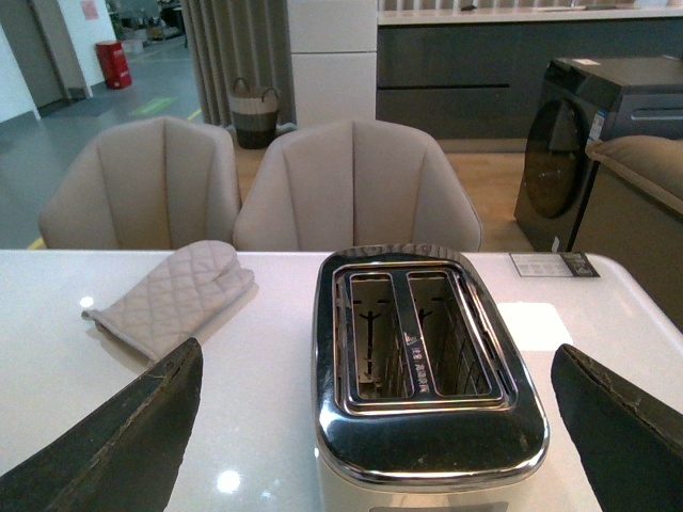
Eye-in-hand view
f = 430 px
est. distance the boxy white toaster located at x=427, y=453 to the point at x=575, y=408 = 179 mm.
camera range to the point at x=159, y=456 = 80 mm.
